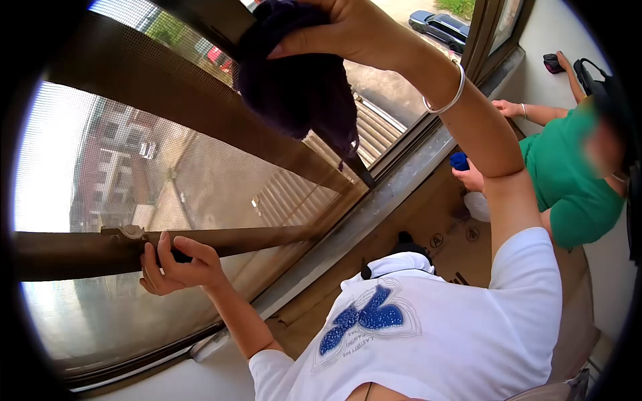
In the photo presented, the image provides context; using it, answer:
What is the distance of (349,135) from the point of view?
14.6 centimetres

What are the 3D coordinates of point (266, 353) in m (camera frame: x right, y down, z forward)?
(-0.119, 0.264, 0.309)

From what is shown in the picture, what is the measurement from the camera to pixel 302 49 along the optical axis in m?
0.10

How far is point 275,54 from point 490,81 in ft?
3.38

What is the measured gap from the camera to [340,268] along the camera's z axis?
147.9 cm

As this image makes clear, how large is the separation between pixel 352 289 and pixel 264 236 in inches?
9.12

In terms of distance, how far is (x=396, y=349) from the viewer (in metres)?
0.19

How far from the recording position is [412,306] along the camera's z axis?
24.0cm

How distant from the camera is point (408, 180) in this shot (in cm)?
73.3

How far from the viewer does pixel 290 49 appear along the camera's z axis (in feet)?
0.33

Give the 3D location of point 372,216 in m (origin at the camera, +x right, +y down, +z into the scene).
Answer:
(0.158, 0.012, 0.757)

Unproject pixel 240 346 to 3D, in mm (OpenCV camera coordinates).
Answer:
(-171, 255, 306)

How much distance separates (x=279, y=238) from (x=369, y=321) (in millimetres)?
263

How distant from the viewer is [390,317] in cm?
24.5

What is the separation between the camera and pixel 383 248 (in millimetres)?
1404
